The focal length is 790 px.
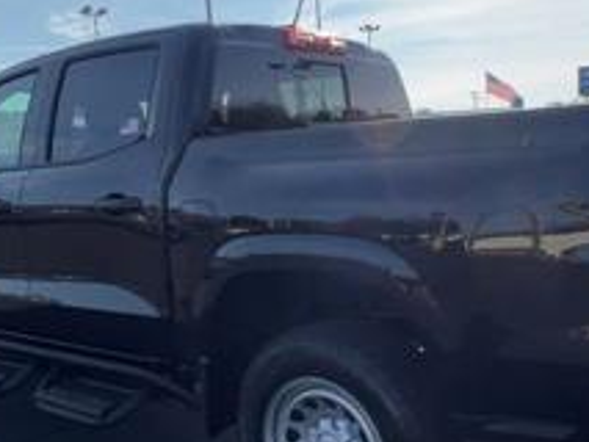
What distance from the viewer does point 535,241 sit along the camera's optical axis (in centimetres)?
236

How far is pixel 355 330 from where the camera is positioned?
292cm

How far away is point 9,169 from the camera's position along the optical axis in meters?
4.22

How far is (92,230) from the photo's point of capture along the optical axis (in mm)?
3740

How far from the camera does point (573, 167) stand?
2.29 m

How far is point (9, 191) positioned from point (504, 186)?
2731mm

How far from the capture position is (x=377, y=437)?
281cm

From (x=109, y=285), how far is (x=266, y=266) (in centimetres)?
108

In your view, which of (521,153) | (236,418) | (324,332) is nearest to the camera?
(521,153)

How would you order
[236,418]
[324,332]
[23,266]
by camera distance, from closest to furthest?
[324,332]
[236,418]
[23,266]

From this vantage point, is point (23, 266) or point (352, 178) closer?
point (352, 178)

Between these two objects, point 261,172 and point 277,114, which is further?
point 277,114

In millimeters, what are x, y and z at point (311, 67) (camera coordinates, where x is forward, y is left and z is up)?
(4003, -96, 761)

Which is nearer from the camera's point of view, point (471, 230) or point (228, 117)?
point (471, 230)

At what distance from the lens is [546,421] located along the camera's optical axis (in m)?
2.54

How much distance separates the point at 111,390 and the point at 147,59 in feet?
5.30

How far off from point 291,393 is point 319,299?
0.39 meters

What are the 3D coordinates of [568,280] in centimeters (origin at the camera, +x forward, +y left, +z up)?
(233, -84, -18)

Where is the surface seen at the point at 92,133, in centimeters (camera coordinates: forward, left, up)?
(387, 94, 40)

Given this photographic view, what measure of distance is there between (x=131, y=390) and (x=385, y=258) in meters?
1.78

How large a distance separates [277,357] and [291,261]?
384 mm

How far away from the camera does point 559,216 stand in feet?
7.58

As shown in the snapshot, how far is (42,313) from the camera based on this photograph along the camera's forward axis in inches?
164
